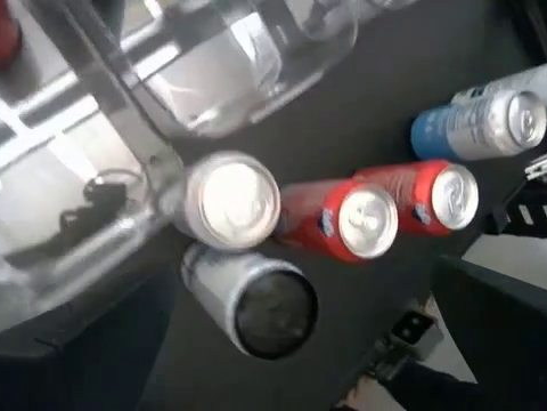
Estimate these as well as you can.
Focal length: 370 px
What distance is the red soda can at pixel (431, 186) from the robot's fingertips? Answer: About 231 millimeters.
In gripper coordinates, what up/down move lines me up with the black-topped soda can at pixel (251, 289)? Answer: 56 millimeters down.
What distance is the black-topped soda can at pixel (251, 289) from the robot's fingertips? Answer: About 100 millimeters.
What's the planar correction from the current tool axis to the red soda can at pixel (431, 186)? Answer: 123 millimeters right, 30 millimeters down.
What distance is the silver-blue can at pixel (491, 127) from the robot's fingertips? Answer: About 328 millimeters.
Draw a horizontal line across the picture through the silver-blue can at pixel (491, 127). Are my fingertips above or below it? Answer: Below.
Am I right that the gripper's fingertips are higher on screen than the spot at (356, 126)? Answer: No.
